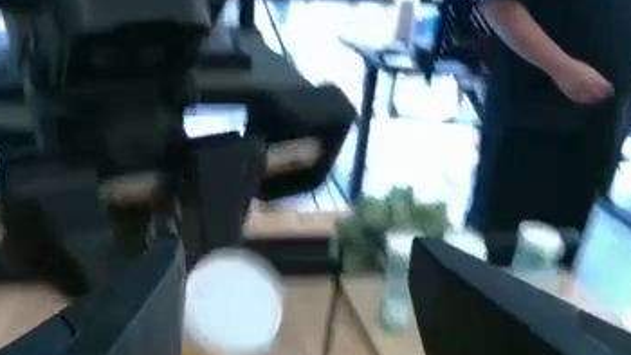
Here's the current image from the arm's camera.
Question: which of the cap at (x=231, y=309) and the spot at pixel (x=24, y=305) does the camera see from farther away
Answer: the spot at pixel (x=24, y=305)

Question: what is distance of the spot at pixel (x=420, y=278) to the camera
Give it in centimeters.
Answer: about 10.3 centimeters

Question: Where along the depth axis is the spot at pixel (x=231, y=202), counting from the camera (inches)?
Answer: about 8.3 inches

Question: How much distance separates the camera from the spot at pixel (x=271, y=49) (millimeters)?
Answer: about 1199 millimeters

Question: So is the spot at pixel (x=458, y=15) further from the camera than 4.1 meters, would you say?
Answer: no

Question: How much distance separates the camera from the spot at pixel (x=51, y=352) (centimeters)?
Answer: about 6.2 centimeters

